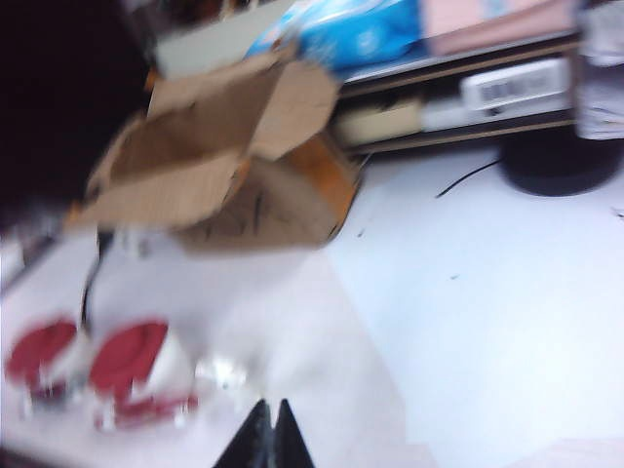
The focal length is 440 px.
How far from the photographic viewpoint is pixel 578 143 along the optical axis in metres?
0.38

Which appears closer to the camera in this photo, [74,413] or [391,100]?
[74,413]

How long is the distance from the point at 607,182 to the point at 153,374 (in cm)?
38.0

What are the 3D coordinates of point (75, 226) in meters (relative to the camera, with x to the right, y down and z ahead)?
(-0.215, -0.005, 0.396)

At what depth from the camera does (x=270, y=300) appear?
40.7 cm

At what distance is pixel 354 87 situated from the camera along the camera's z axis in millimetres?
423

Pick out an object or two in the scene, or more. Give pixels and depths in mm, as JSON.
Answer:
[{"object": "open box", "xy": [219, 172], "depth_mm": 345}]

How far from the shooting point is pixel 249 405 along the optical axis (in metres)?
0.33

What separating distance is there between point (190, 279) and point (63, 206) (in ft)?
0.98

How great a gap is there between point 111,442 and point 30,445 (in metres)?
0.09

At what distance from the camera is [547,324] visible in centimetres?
29.0

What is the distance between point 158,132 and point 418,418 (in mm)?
393

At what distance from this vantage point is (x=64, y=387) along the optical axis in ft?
1.21

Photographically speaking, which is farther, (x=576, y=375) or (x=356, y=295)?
(x=356, y=295)

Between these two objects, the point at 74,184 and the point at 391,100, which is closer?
the point at 391,100

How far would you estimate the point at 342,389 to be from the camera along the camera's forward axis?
1.016ft

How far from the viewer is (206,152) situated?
0.51m

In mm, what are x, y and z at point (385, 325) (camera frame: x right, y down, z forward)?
(52, 71, 338)
